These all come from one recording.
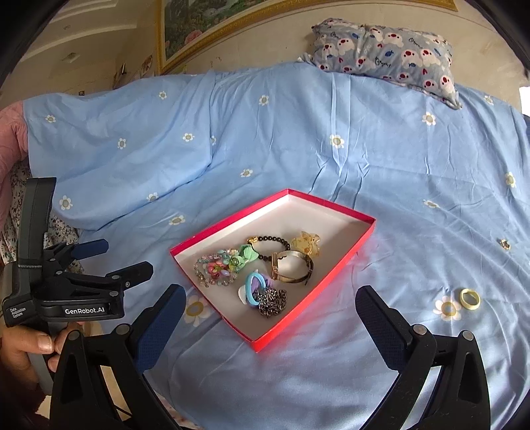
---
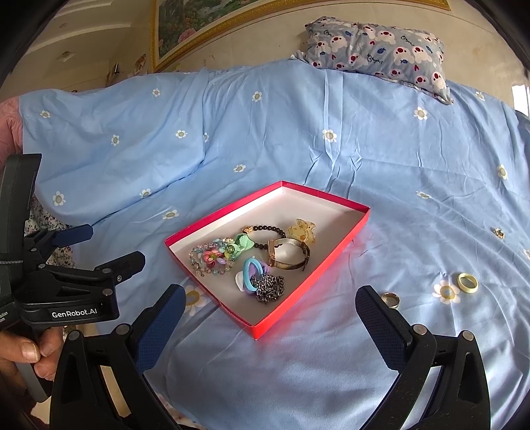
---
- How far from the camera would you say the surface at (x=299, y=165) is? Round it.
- 0.60m.
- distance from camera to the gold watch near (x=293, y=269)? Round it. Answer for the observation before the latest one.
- 0.28m.
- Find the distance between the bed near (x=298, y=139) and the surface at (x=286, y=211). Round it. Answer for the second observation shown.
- 0.34m.
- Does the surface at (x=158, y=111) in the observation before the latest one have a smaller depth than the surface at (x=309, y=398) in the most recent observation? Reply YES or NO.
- NO.
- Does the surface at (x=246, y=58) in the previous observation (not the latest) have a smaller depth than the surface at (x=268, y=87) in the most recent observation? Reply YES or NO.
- NO.
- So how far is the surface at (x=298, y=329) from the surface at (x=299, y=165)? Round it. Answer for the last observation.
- 0.51m.
